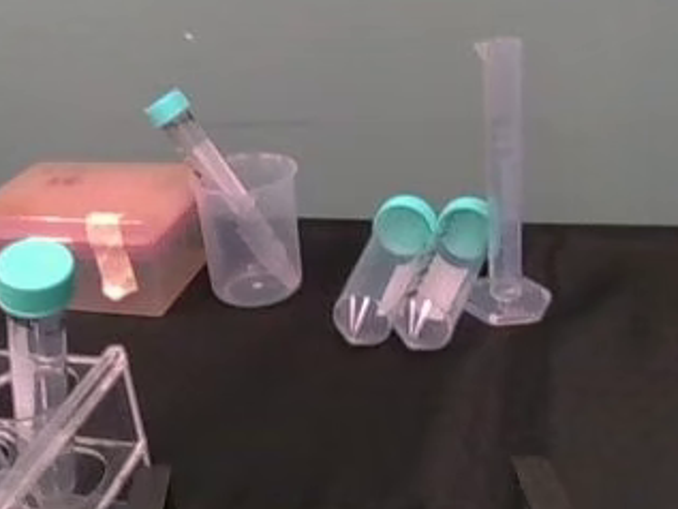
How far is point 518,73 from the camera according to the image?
1.228 feet

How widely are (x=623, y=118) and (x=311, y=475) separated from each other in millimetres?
500

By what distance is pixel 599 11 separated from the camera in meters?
0.677

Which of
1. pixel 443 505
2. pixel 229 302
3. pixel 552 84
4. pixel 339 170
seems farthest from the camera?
pixel 339 170

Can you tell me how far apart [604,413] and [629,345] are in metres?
0.052

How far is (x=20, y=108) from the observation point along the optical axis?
85.5cm

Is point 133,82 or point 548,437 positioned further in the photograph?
point 133,82

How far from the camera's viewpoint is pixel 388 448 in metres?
0.339

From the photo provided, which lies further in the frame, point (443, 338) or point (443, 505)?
point (443, 338)

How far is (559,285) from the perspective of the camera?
43.8 centimetres

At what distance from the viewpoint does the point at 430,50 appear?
0.723m

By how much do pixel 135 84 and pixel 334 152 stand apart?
0.208m

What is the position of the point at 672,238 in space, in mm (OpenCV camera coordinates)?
(182, -9, 472)

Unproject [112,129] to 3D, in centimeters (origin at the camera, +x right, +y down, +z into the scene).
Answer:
(-23.1, -12.7, 83.9)

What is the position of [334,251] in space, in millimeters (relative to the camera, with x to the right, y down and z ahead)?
(-3, -2, 491)

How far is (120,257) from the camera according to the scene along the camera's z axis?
1.392 feet

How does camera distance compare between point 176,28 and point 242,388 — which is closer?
point 242,388

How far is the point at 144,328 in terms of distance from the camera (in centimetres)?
43.2

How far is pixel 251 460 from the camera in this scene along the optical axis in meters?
0.338

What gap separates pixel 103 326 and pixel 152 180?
8.6 centimetres

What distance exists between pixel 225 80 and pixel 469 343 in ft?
1.535

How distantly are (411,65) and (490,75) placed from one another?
0.371 meters

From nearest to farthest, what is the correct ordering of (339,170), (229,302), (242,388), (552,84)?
(242,388)
(229,302)
(552,84)
(339,170)
